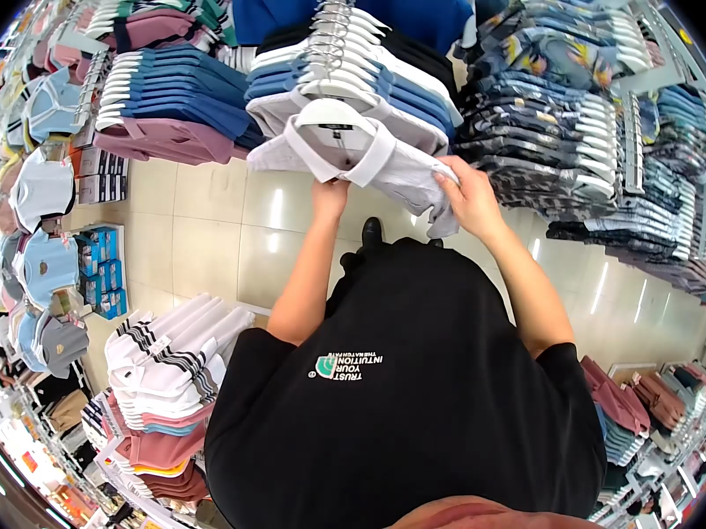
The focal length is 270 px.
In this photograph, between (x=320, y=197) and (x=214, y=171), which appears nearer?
(x=320, y=197)

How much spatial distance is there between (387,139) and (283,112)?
0.964 feet

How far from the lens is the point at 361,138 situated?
0.380 metres

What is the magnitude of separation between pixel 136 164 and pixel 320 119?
2.216 m

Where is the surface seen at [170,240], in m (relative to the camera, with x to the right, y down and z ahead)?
(-1.340, -0.195, 1.671)

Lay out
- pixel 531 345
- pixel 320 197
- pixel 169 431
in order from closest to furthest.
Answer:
1. pixel 531 345
2. pixel 320 197
3. pixel 169 431

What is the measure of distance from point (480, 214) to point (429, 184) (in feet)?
0.310

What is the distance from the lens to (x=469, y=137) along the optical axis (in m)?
0.572

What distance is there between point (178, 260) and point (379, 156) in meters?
1.892

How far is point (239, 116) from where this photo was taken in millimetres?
665

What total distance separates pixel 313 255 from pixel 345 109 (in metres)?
0.251

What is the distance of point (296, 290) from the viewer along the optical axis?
18.14 inches

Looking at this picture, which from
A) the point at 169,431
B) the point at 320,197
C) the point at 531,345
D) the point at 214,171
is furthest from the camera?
the point at 214,171

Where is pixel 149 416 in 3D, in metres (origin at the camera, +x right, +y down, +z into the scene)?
(-0.707, 0.523, 0.628)

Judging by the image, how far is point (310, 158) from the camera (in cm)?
41.2

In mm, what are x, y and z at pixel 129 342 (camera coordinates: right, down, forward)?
(-871, 296, 758)

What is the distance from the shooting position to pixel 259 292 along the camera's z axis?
5.609 ft

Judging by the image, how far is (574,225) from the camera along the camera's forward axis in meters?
0.836

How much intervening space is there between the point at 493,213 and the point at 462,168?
7.8cm

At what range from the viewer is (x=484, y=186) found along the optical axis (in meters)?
0.341

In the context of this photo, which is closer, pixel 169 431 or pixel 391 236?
pixel 169 431

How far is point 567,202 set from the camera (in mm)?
560

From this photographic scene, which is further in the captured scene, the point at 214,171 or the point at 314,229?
the point at 214,171
